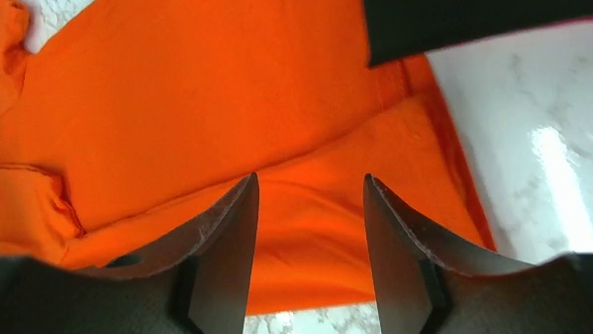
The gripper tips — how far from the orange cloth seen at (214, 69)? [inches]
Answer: 7.4
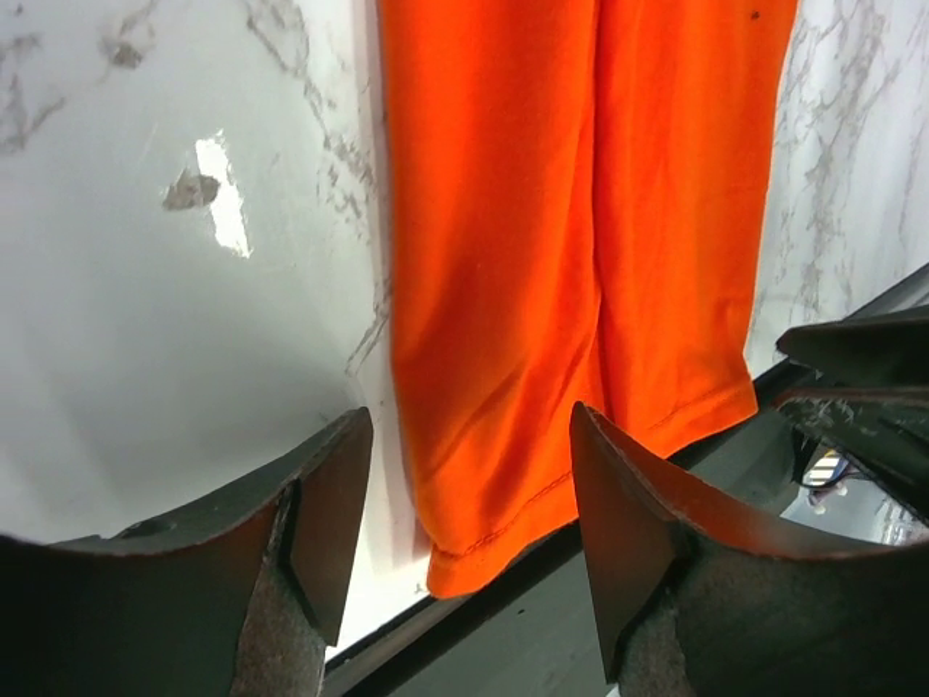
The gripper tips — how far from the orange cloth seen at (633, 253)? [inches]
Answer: 3.7
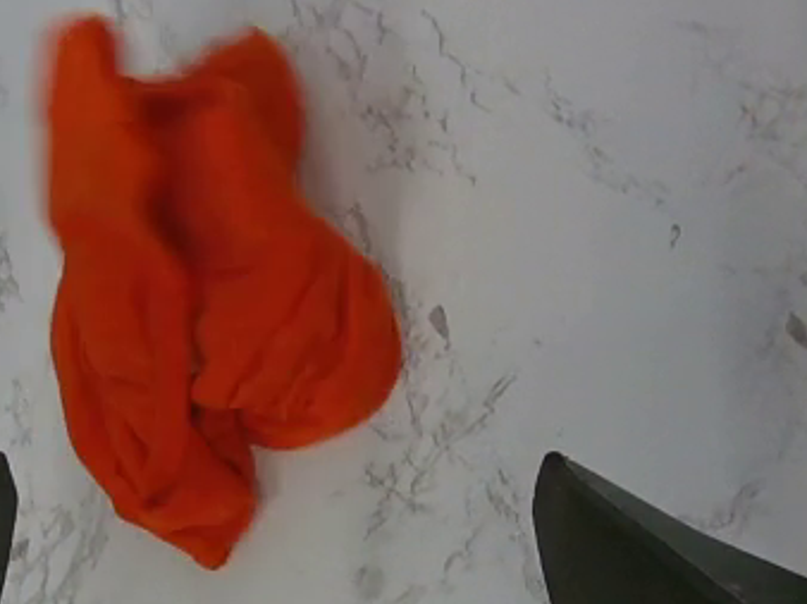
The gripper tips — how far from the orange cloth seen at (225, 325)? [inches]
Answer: 8.0
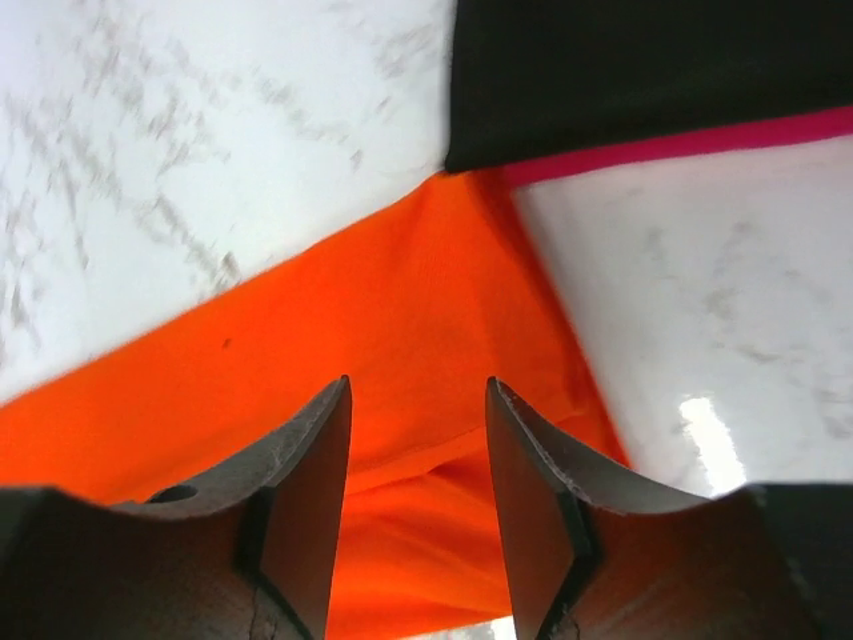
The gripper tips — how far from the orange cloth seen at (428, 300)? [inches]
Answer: 3.7
